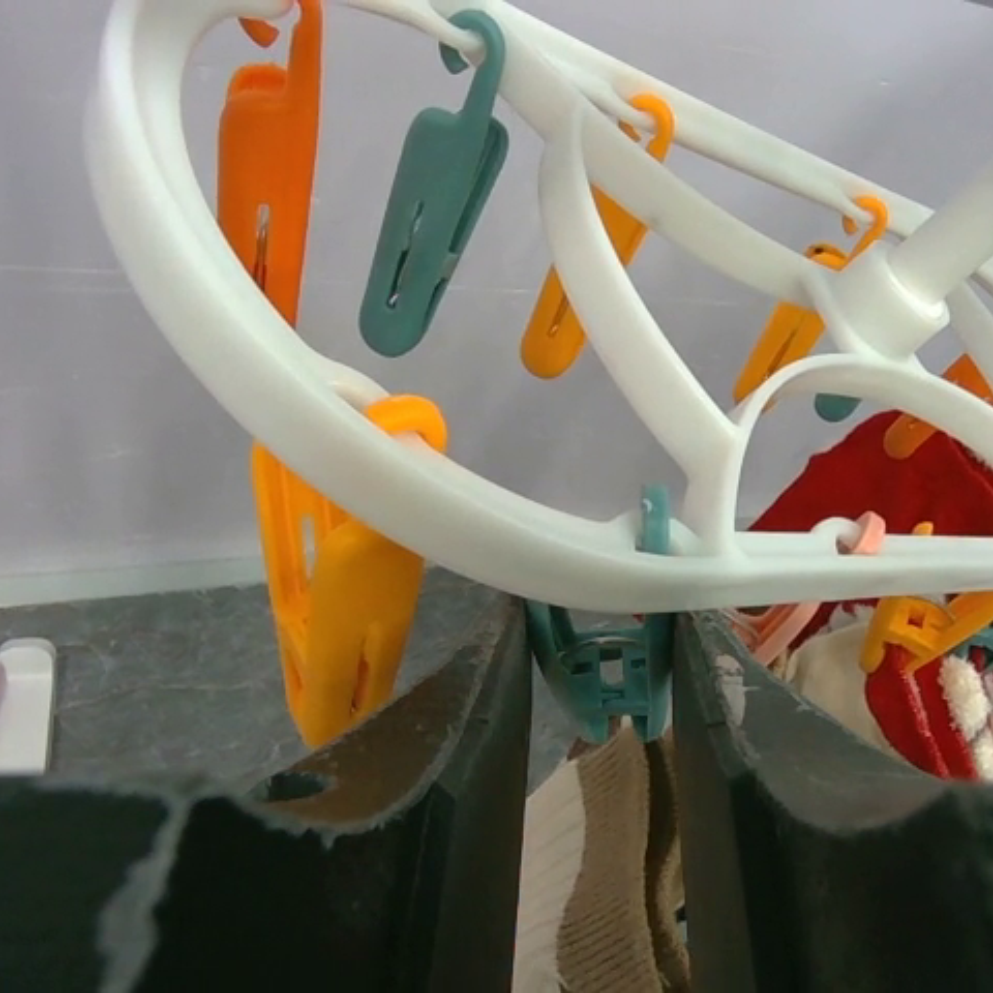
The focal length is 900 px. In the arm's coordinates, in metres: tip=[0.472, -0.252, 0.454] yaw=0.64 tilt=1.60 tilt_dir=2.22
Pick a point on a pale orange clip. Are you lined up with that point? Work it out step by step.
Pale orange clip: at (791, 332)
Going straight down, the gripper lands at: (602, 611)
Error right in the image ≈ 0.040 m
Error up in the image ≈ 0.076 m
Image right, in the arm's axes = (cos(yaw), sin(yaw)) = (cos(0.64), sin(0.64)) = (0.802, 0.597)
Image up, in the arm's axes = (-sin(yaw), cos(yaw)) = (-0.597, 0.802)
Move = error right × image right + error up × image up = 0.040 × (0.802, 0.597) + 0.076 × (-0.597, 0.802) = (-0.013, 0.085) m
Target = tip + move = (0.472, -0.252) + (-0.013, 0.085) = (0.459, -0.167) m
Length of the move = √((-0.013)² + 0.085²) = 0.086 m
Lined up (within 0.02 m)? 0.086 ≥ 0.02, so no
